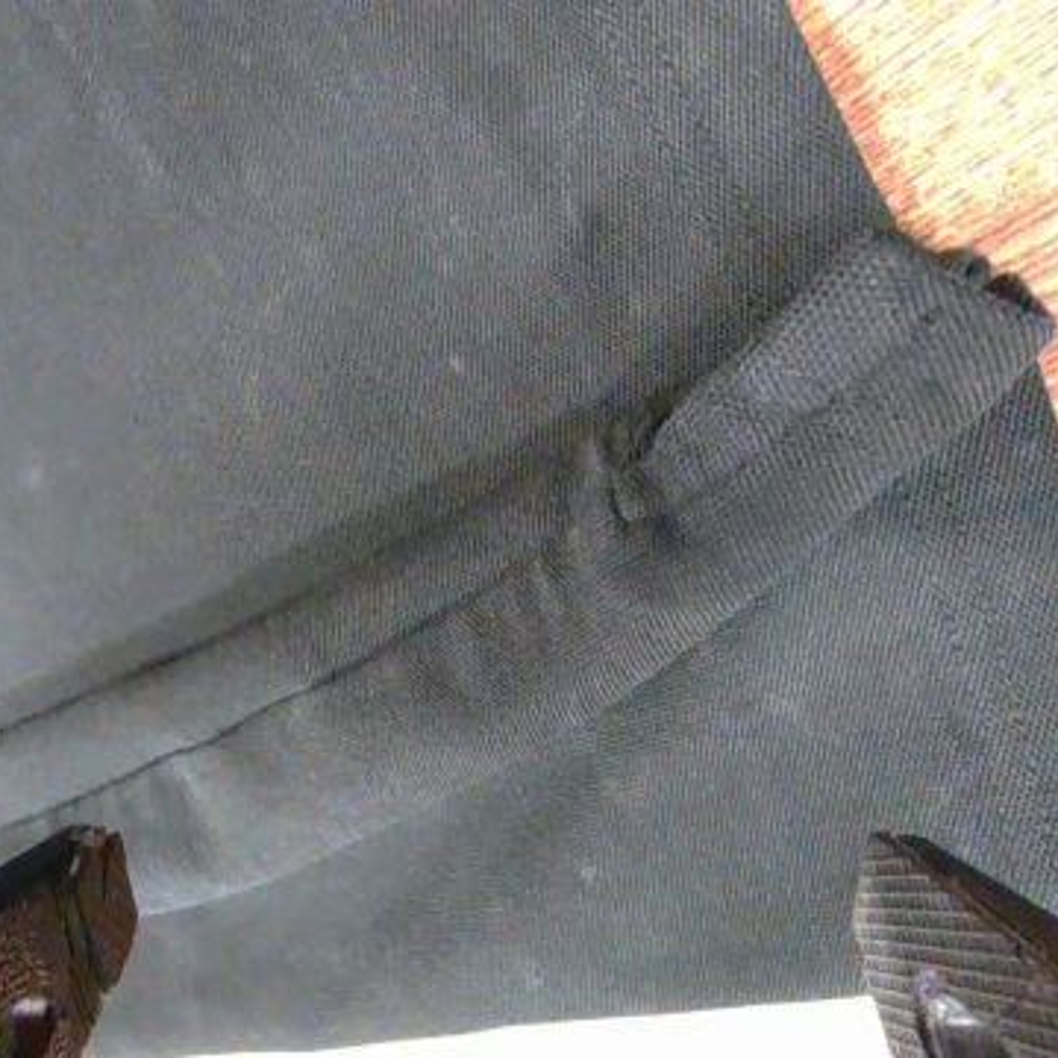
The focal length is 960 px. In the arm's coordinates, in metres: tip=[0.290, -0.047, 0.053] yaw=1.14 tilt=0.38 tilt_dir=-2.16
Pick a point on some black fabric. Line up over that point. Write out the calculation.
Black fabric: pixel (315, 454)
Where the gripper would land: (646, 609)
Error right in the image ≈ -0.060 m
Error up in the image ≈ 0.019 m
Image right, in the arm's axes = (cos(yaw), sin(yaw)) = (cos(1.14), sin(1.14)) = (0.418, 0.909)
Image up, in the arm's axes = (-sin(yaw), cos(yaw)) = (-0.909, 0.418)
Move = error right · image right + error up · image up = -0.060 · (0.418, 0.909) + 0.019 · (-0.909, 0.418) = (-0.042, -0.047) m
Target = tip + move = (0.290, -0.047) + (-0.042, -0.047) = (0.248, -0.094) m
Length of the move = √((-0.042)² + (-0.047)²) = 0.063 m
Already lined up (within 0.02 m)? 0.063 ≥ 0.02, so no
